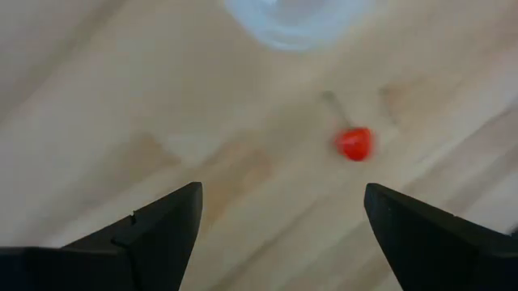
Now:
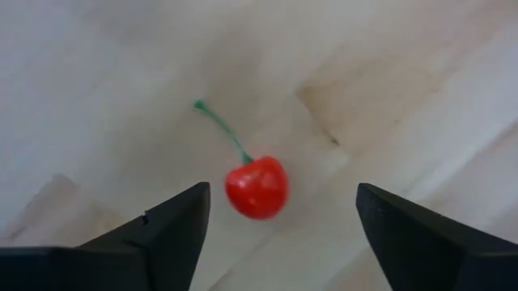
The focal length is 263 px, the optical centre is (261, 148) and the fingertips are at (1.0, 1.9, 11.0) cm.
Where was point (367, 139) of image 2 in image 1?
[411, 122]
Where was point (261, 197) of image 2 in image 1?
[358, 149]
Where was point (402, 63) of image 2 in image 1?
[439, 79]
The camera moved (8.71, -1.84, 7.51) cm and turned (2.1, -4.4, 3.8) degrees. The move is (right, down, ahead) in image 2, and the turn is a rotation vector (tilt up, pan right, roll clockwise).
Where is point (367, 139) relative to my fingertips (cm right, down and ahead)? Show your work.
In image 1: (411, 122)
Lens distortion: small
Corrected for the turn = (411, 122) rotated by (-2.1, 4.4, -3.8) degrees = (437, 120)
Shift in x = 437 - 367 = 70 px
Pixels from centre = 437 - 261 = 176 px
Depth = (focal length * move right - pixels from centre * move ahead) / shift = (263 * 8.71 - 176 * 7.51) / 70 = (2290.73 - 1321.76) / 70 = 968.97 / 70 = 13.8 cm
Right of the camera = (x - centre x) * depth / focal length = (367 - 261) * 13.8 / 263 = 5.6 cm
Down from the camera = (y - centre y) * depth / focal length = (139 - 148) * 13.8 / 263 = -0.5 cm
Offset = (right, down, depth) - fingertips = (5.6, -0.5, 13.8) - (1.0, 1.9, 11.0) = (4.6, -2.4, 2.8) cm
Between the fingers? no
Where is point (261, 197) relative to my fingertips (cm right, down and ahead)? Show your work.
In image 1: (358, 149)
Lens distortion: small
Corrected for the turn = (358, 149) rotated by (-2.1, 4.4, -3.8) degrees = (382, 152)
Shift in x = 382 - 261 = 121 px
Pixels from centre = 382 - 261 = 121 px
Depth = (focal length * move right - pixels from centre * move ahead) / shift = (263 * 8.71 - 121 * 7.51) / 121 = (2290.73 - 908.71) / 121 = 1382.02 / 121 = 11.4 cm
Right of the camera = (x - centre x) * depth / focal length = (261 - 261) * 11.4 / 263 = 0.0 cm
Down from the camera = (y - centre y) * depth / focal length = (197 - 148) * 11.4 / 263 = 2.1 cm
Offset = (right, down, depth) - fingertips = (0.0, 2.1, 11.4) - (1.0, 1.9, 11.0) = (-1.0, 0.2, 0.4) cm
Between the fingers? yes
